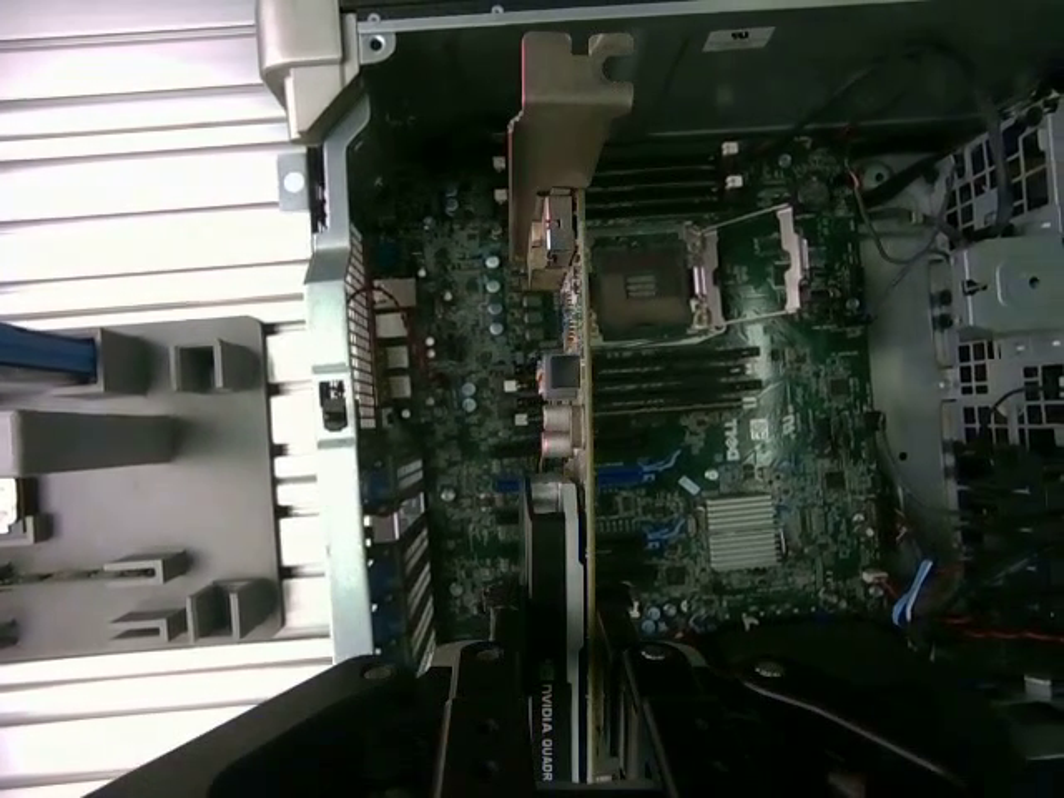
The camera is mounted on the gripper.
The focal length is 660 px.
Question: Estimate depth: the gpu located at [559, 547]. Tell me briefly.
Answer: Roughly 0.145 metres from the viewpoint.

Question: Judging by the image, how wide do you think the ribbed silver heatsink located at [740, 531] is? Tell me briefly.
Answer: Something like 0.044 metres.

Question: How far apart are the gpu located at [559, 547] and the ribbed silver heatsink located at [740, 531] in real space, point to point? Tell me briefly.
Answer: Straight line: 0.293 metres.

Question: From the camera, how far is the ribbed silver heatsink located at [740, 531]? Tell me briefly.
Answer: About 0.406 metres.

